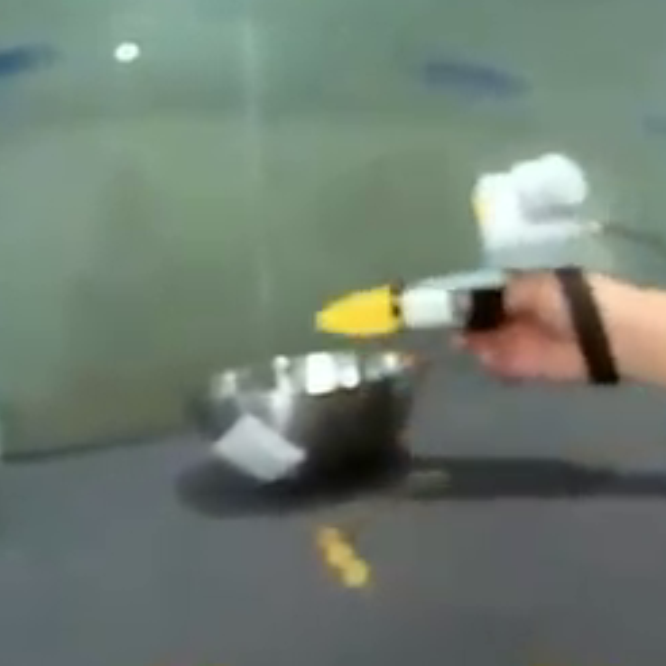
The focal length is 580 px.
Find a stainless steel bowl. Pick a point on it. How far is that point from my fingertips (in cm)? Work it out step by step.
Where the fingertips would meet: at (372, 627), depth ≈ 12.4 cm
Stainless steel bowl: at (307, 418), depth ≈ 40.4 cm
Ahead = object depth - fingertip depth = 40.4 - 12.4 = 28.0 cm
Right of the fingertips ≈ -5.1 cm
Down from the fingertips ≈ -4.1 cm
Distance = sqrt(ahead^2 + right^2 + down^2) = sqrt(28.0^2 + (-5.1)^2 + (-4.1)^2) = 28.8 cm
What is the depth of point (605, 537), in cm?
32.4
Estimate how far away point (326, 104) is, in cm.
78.7
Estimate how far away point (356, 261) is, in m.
0.856
